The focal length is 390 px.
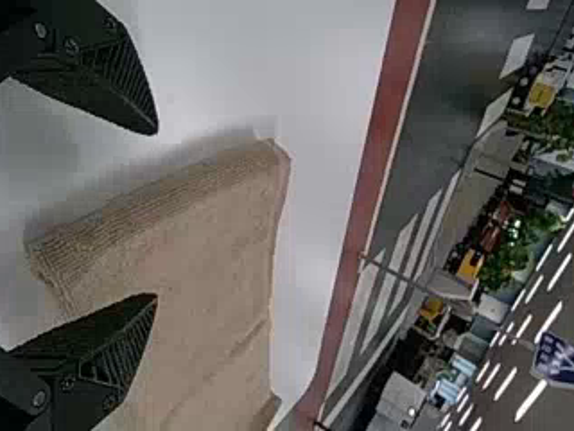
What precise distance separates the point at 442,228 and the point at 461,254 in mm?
2518

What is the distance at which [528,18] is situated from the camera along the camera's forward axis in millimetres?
5586

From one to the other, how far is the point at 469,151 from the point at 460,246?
387.8cm

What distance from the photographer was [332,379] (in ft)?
16.11

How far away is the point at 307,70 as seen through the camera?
32.8 centimetres

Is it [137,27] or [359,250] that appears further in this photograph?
[359,250]

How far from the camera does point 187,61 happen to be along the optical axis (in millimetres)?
241

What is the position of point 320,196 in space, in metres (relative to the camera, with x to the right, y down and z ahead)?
(0.039, -0.022, 0.445)

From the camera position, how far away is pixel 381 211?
352.7cm

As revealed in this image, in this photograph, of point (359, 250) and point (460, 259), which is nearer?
point (359, 250)

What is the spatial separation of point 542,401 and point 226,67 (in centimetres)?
768.1

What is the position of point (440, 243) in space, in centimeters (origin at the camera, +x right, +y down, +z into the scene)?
(295.9, 53.6, 734.6)

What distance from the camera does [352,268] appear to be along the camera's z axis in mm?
3542

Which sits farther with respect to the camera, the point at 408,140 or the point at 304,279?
the point at 408,140

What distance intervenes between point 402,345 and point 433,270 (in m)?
2.27

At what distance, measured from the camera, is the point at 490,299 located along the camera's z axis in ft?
41.09

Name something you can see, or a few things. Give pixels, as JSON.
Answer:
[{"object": "towel", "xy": [200, 243]}]

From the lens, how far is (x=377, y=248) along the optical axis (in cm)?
402.3
